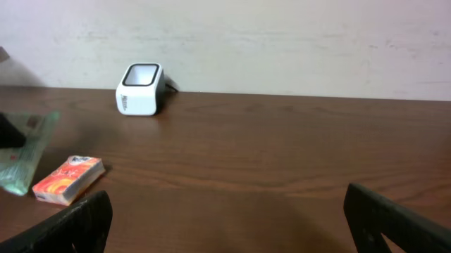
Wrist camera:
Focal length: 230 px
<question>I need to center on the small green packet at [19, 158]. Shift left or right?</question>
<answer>left</answer>
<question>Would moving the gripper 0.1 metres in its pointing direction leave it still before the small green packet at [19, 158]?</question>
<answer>yes</answer>
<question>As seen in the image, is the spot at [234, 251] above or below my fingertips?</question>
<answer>below</answer>
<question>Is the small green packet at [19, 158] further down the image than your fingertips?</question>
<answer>no</answer>
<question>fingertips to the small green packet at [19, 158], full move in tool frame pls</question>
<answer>0.280 metres left, 0.098 metres down, 0.189 metres forward</answer>
